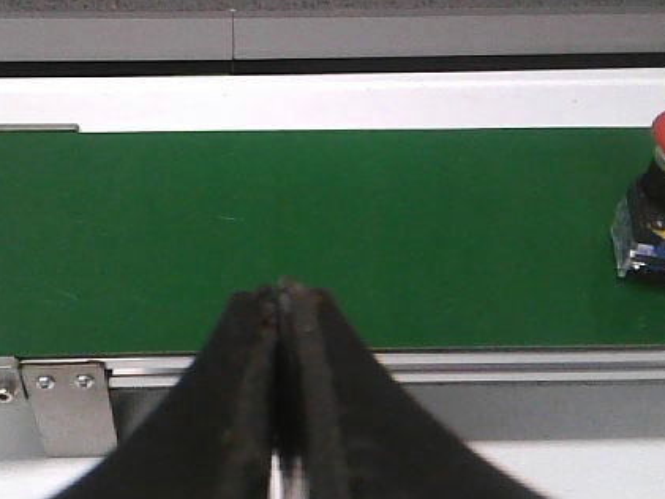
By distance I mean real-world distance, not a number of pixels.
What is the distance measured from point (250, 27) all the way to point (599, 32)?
262mm

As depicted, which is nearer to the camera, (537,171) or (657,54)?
(537,171)

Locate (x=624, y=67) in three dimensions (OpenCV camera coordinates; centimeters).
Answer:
(23.3, -14.6, 63.0)

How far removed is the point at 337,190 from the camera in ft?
1.299

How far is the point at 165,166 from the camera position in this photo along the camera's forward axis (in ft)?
1.312

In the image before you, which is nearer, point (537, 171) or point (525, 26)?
point (537, 171)

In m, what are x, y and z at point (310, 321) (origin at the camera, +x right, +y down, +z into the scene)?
(-0.003, 0.009, 0.102)

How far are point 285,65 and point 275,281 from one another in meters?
0.288

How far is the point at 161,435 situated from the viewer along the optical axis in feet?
0.245

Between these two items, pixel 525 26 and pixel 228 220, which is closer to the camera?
pixel 228 220

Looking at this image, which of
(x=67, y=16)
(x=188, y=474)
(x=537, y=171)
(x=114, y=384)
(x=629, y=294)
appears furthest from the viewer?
(x=67, y=16)

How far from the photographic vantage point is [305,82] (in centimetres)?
58.1

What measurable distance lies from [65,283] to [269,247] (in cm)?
9.4

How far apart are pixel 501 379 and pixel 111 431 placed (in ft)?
0.562

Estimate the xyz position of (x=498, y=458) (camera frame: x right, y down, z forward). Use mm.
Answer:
(75, 95, 377)

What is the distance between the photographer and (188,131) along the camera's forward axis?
0.419 m

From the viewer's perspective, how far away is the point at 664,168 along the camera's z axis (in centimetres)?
34.3

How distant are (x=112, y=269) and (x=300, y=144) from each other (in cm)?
12.6

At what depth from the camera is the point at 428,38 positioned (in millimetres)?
589

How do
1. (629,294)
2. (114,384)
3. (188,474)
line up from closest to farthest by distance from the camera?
(188,474) < (114,384) < (629,294)

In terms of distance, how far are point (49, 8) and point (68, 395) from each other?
0.315 m

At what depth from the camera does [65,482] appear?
0.351 meters

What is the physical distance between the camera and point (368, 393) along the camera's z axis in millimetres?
83
